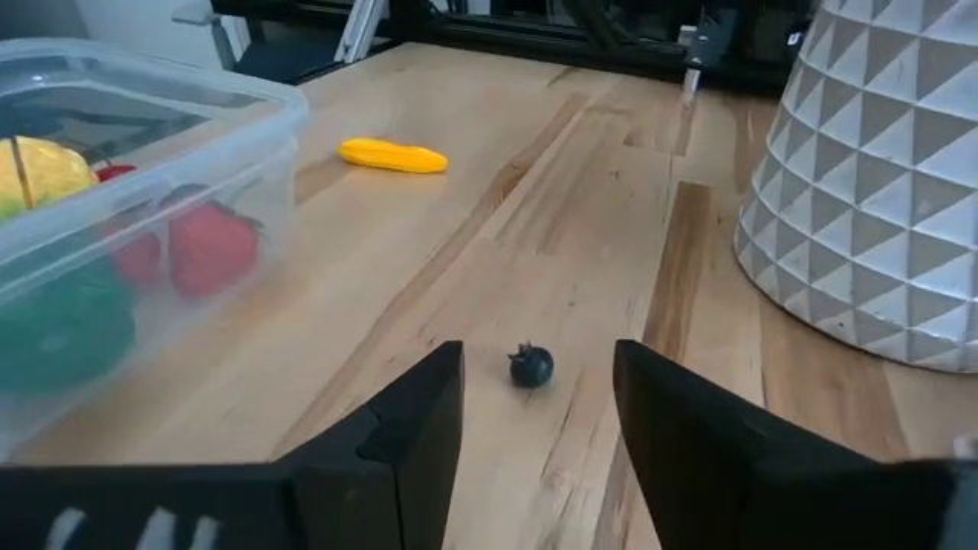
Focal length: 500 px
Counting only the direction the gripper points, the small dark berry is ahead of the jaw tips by 5.0 cm.
